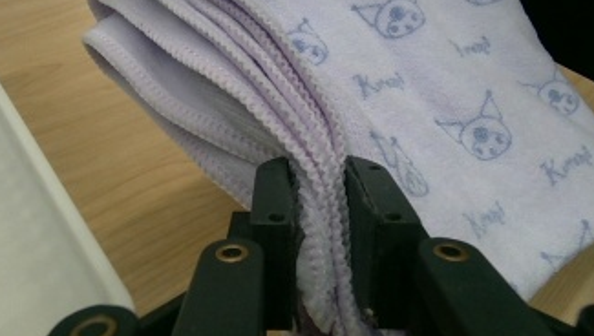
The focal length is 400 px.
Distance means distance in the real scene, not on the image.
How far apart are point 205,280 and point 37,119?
0.282 metres

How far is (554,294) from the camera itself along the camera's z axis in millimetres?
229

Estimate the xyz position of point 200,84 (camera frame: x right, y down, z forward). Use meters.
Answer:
(-0.025, -0.021, 0.099)

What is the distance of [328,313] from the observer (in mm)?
86

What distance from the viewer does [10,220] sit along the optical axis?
22.2 cm

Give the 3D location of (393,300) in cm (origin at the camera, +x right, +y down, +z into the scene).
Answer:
(1.9, 2.7, 8.1)

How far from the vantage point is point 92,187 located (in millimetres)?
246

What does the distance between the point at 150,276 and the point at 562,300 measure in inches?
9.00

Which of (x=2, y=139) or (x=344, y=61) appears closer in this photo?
(x=344, y=61)

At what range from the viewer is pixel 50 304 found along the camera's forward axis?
195 mm

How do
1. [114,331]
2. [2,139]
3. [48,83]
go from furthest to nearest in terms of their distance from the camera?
[48,83]
[2,139]
[114,331]

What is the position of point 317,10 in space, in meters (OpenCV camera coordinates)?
(0.008, -0.063, 0.158)

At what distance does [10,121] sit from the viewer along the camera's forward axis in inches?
6.51

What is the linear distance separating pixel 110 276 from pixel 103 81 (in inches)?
9.20

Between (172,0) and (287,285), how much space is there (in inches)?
3.17

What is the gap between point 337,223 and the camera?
9.2 cm

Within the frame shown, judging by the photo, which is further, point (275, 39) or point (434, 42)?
point (434, 42)

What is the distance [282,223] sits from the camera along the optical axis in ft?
0.245

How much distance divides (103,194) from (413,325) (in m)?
0.221

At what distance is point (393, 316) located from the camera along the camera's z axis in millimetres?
82

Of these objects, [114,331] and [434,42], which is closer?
[114,331]

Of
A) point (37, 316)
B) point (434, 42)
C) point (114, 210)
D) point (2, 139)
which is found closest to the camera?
point (434, 42)

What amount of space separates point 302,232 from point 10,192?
8.96 inches
